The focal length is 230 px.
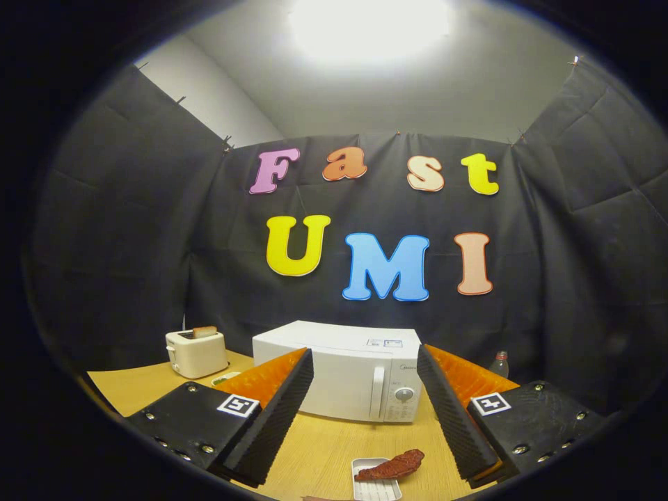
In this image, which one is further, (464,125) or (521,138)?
(464,125)

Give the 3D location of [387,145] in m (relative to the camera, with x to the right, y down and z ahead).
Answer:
(0.266, -0.657, 1.094)

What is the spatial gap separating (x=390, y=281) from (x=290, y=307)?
0.423m

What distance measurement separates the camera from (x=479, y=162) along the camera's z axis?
95.1 centimetres

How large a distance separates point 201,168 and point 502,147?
1789mm

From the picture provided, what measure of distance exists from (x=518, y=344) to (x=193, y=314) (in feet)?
5.022

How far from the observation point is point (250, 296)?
0.958 metres

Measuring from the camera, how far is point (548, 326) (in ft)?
1.779

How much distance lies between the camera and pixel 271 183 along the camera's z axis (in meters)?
1.143

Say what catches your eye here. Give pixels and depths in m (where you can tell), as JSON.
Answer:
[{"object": "small white tray", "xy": [375, 487]}, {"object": "cream toaster", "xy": [196, 353], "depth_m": 0.553}, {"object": "small plate", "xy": [223, 378]}, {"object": "bottle", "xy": [499, 364], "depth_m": 0.367}, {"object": "white microwave", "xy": [348, 376], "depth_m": 0.408}, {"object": "wooden table", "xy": [327, 445]}]

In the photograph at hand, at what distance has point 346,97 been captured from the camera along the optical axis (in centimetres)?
191.2

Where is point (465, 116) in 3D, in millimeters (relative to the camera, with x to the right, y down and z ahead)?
(1306, -1681, 1720)

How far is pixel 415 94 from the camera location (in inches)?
65.63

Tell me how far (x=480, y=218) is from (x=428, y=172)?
1.179 ft

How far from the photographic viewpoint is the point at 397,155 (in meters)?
1.052

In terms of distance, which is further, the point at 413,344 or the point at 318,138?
the point at 318,138

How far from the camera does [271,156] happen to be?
3.997 ft

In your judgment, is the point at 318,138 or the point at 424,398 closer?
the point at 424,398
